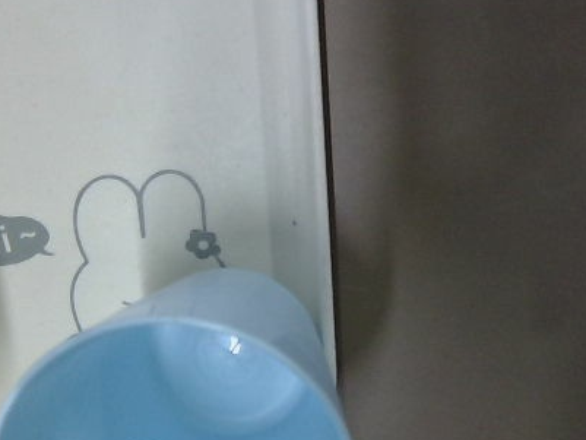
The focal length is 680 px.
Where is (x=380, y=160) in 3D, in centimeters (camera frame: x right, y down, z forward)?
(2.7, -1.9, 21.0)

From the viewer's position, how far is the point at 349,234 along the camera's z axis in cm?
21.5

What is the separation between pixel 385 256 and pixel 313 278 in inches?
0.94

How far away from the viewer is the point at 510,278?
0.703 ft

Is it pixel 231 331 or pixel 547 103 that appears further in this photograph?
pixel 547 103

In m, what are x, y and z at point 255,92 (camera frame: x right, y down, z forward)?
(-0.012, -0.039, 0.207)

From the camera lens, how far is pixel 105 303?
0.223 meters

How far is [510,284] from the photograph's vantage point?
215mm

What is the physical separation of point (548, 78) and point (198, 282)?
0.123m

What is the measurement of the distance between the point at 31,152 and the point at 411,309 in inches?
5.12

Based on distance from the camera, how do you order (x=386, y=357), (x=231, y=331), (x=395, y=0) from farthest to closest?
(x=386, y=357), (x=395, y=0), (x=231, y=331)

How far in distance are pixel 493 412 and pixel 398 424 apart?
3.2 cm

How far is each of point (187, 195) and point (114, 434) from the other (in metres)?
0.073

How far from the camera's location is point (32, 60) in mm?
210

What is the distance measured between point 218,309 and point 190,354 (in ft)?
0.202

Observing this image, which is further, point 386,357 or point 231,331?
point 386,357

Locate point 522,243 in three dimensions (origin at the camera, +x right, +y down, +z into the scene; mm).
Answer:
(73, 7, 212)

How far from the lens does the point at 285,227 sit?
0.701 feet

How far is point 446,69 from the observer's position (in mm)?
204

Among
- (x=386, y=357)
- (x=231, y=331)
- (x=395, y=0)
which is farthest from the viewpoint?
(x=386, y=357)

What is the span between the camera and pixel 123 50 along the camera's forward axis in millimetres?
208

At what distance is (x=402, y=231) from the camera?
21.4cm

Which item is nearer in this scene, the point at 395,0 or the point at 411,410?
the point at 395,0
